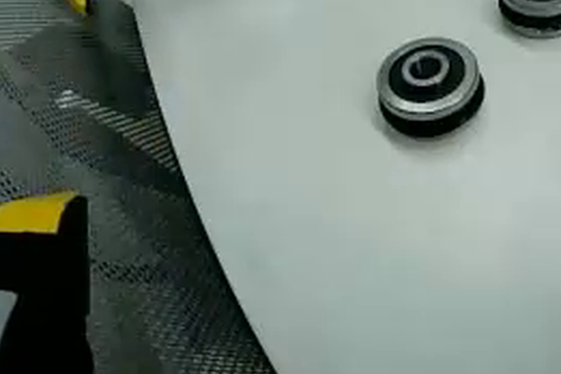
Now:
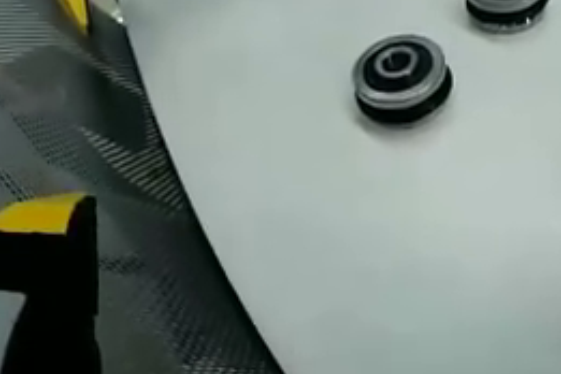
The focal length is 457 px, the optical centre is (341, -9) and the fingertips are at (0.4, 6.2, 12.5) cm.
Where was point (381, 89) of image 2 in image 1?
[409, 98]
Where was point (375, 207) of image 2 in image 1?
[396, 226]
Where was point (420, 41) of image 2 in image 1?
[451, 46]
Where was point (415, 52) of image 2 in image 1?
[446, 58]
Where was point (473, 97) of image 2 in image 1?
[506, 106]
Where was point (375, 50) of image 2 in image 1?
[401, 54]
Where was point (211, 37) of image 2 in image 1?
[222, 27]
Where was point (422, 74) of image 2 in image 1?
[453, 82]
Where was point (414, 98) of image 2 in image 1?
[444, 109]
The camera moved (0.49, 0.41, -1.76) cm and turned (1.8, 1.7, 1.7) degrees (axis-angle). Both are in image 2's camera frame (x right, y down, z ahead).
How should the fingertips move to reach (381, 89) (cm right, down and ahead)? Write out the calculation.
In image 1: (409, 98)
Lens distortion: small
With the camera's turn undone = (409, 98) rotated by (-1.8, -1.7, -1.7) degrees = (399, 111)
Parallax in y = 111 - 89 = 22 px
Pixels from centre = 111 - (-9) = 120 px
Depth = (focal length · move down - pixels from centre · move ahead) / parallax = (457 · 0.41 - 120 · (-1.76)) / 22 = (187.37 - (-211.2)) / 22 = 398.57 / 22 = 18.1 cm
Right of the camera = (x - centre x) · depth / focal length = (381 - 341) · 18.1 / 457 = 1.6 cm
Down from the camera = (y - centre y) · depth / focal length = (89 - (-9)) · 18.1 / 457 = 3.9 cm
From the fingertips = (right, down, depth) - fingertips = (1.6, 3.9, 18.1) - (0.4, 6.2, 12.5) = (1.2, -2.3, 5.6) cm
Is that point where the fingertips would close? no
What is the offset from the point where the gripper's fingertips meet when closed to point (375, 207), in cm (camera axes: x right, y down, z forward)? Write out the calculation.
In image 1: (396, 226)
Lens distortion: too large to triangulate
Depth ≈ 16.2 cm
Right of the camera ≈ 1.3 cm
Down from the camera ≈ 8.3 cm
From the fingertips = (right, down, depth) - fingertips = (1.3, 8.3, 16.2) - (0.4, 6.2, 12.5) = (0.9, 2.1, 3.7) cm
Is that point where the fingertips would close? no
